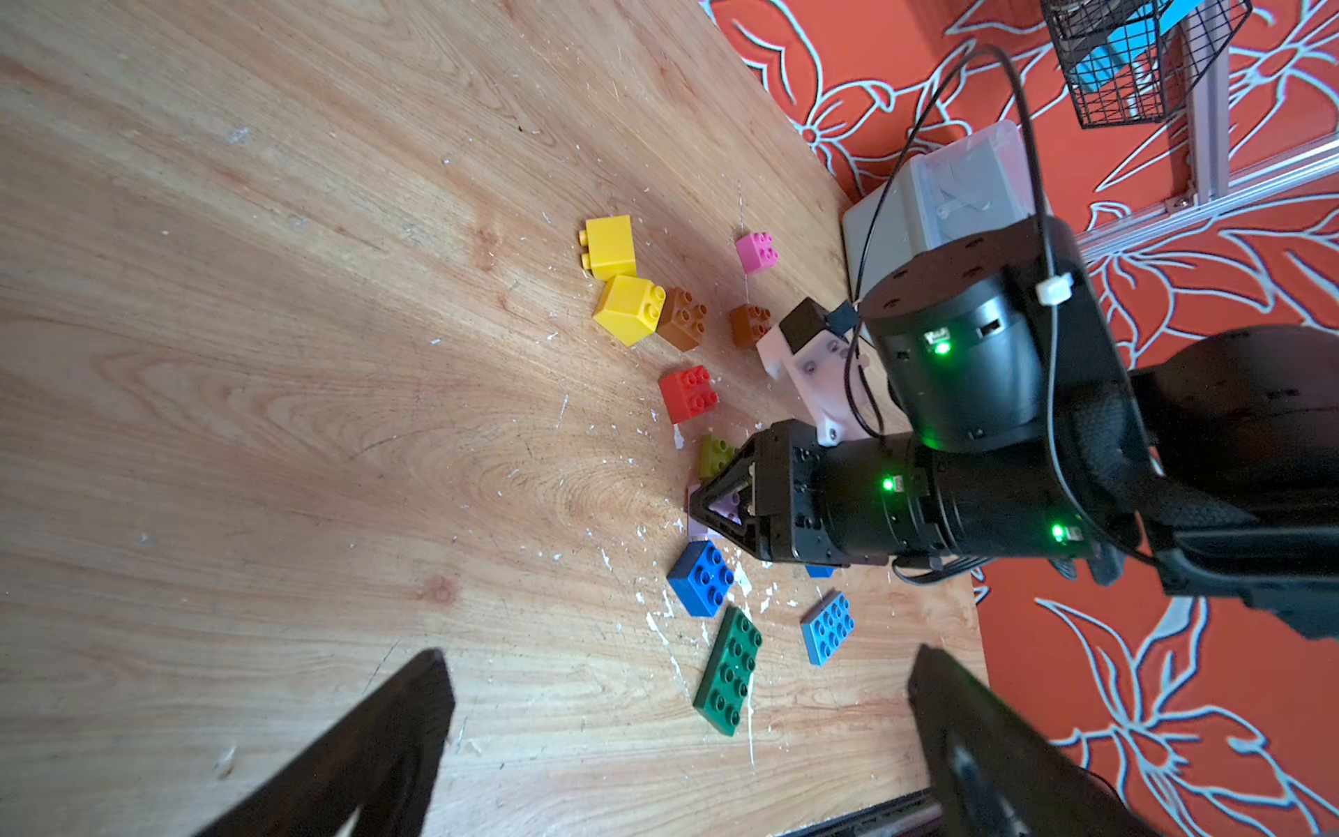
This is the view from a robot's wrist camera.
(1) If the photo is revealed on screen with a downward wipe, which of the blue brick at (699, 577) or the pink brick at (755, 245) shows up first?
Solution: the pink brick
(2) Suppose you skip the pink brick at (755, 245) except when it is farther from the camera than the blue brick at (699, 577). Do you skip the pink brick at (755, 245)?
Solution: no
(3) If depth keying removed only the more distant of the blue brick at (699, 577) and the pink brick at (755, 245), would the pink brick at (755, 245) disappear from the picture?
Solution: yes
